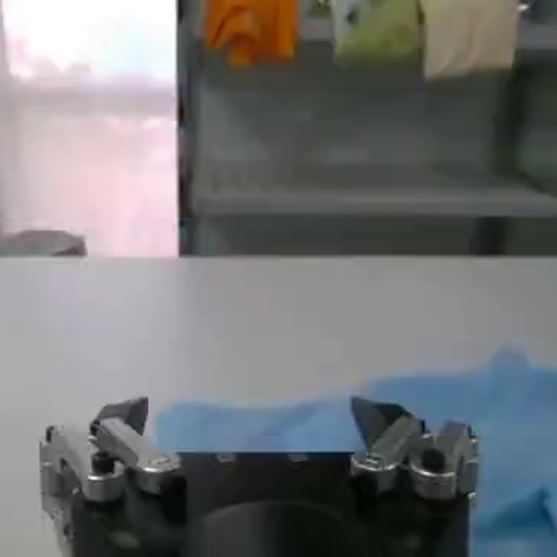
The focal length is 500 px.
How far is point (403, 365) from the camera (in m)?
0.397
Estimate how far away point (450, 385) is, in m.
0.371
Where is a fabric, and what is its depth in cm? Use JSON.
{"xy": [471, 26], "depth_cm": 100.5}
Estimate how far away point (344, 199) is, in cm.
112.7
